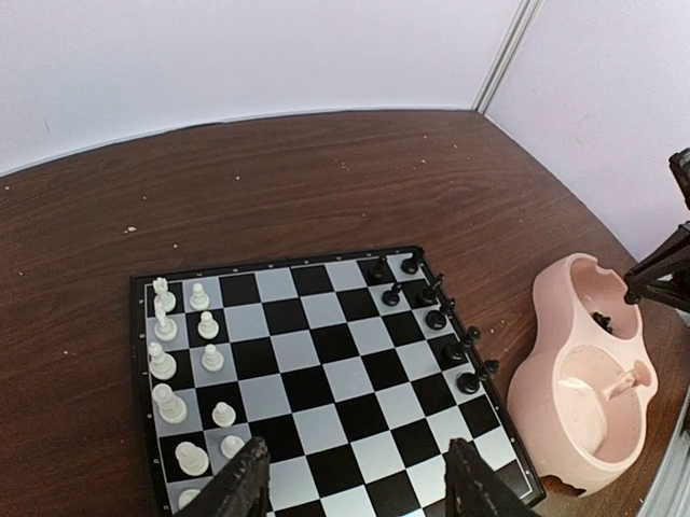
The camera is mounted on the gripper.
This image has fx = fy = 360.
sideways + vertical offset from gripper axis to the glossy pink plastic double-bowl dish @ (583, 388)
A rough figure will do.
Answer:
24 centimeters right and 16 centimeters down
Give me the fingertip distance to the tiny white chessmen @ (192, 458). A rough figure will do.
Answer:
16 centimeters
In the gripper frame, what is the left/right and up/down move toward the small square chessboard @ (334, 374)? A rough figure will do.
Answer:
2 centimeters left and 9 centimeters down
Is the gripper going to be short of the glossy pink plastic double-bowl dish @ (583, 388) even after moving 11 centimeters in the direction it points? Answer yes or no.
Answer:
yes
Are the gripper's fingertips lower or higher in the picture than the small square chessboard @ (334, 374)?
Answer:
lower
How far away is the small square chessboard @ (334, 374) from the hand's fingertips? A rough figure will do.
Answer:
17 centimeters
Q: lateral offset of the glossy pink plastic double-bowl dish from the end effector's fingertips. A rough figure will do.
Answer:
24 centimeters right
